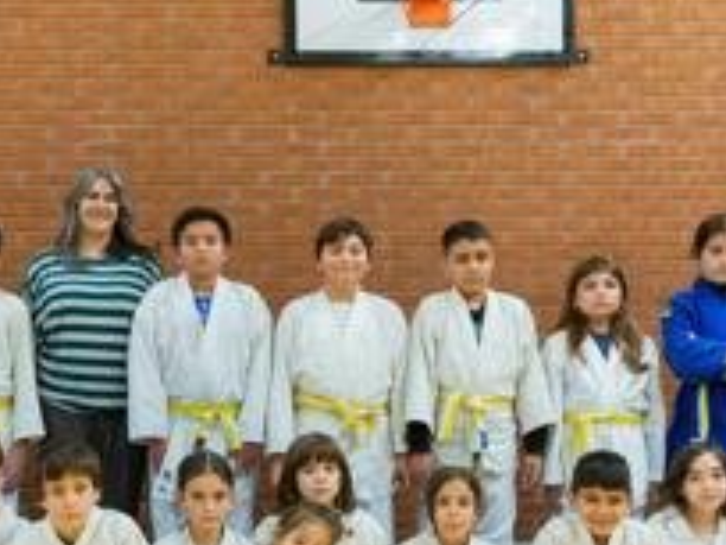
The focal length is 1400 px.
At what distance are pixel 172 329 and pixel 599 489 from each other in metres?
1.56

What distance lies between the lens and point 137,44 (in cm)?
613

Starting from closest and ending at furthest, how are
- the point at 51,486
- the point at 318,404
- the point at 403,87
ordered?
the point at 51,486
the point at 318,404
the point at 403,87

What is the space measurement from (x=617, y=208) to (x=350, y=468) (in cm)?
216

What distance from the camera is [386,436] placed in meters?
5.06

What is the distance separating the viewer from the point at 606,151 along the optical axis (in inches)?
254

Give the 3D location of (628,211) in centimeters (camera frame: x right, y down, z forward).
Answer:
(117, -27, 648)

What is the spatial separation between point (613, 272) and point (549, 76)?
5.03 ft

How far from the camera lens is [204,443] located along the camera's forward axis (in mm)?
4954

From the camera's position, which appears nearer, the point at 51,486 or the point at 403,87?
the point at 51,486

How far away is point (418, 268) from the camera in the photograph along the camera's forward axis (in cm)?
633

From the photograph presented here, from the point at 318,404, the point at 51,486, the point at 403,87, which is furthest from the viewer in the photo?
the point at 403,87

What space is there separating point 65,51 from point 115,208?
49.8 inches

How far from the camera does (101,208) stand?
5.06 metres

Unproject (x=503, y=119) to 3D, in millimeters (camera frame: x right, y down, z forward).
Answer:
(610, -683, 6375)

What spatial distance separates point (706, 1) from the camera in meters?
6.53

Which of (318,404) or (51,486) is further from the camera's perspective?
(318,404)

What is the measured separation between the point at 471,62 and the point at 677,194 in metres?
1.11

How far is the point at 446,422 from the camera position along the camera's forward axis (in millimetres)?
5109

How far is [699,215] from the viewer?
6.55 metres

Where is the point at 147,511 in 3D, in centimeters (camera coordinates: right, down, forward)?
(-84, 93, 538)

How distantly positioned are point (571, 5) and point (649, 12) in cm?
36
